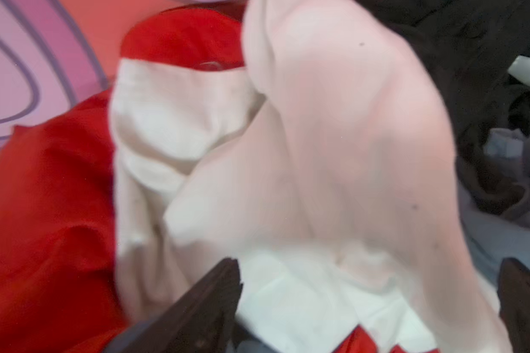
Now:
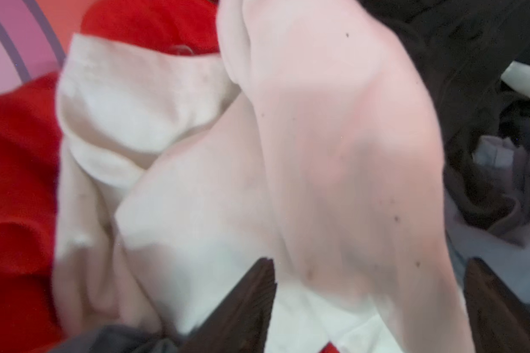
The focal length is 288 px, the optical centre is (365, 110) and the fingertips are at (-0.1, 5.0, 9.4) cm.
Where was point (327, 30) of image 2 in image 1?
[343, 41]
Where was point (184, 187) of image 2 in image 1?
[221, 189]
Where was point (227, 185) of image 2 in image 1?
[260, 185]
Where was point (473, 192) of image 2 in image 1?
[486, 181]
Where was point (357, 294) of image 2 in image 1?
[382, 279]
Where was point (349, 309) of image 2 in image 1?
[375, 292]
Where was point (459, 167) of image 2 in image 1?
[471, 159]
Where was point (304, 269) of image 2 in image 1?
[333, 258]
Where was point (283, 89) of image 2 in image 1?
[305, 97]
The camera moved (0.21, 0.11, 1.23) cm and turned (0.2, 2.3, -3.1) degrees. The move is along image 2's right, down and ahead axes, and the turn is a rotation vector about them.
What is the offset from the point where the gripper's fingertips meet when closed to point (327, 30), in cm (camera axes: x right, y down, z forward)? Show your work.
Same point in image 1: (343, 41)
Lens distortion: small
Without the rotation = (343, 41) rotated by (-0.2, -2.3, 3.1) degrees = (335, 40)
Disparity in y = 40 − 30 = 10 px
Pixels from centre = 40 − 110 = -70 px
Depth = (focal length × move down − pixels from centre × move ahead) / disparity = (288 × 0.11 − (-70) × 1.23) / 10 = (31.68 − (-86.1)) / 10 = 117.78 / 10 = 11.8 cm
Right of the camera ≈ -1.6 cm
Down from the camera ≈ -3.1 cm
Offset = (right, down, depth) − fingertips = (-1.6, -3.1, 11.8) − (-0.1, 5.0, 9.4) = (-1.5, -8.1, 2.4) cm
Between the fingers? no
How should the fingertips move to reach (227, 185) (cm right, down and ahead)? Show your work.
Same point in image 1: (260, 185)
Lens distortion: small
Without the rotation = (260, 185) rotated by (-0.2, -2.3, 3.1) degrees = (243, 181)
Disparity in x = 243 − 227 = 16 px
Pixels from centre = 243 − 365 = -122 px
Depth = (focal length × move right − pixels from centre × move ahead) / disparity = (288 × 0.21 − (-122) × 1.23) / 16 = (60.48 − (-150.06)) / 16 = 210.54 / 16 = 13.2 cm
Right of the camera ≈ -6.3 cm
Down from the camera ≈ 3.2 cm
Offset = (right, down, depth) − fingertips = (-6.3, 3.2, 13.2) − (-0.1, 5.0, 9.4) = (-6.2, -1.8, 3.8) cm
Between the fingers? no
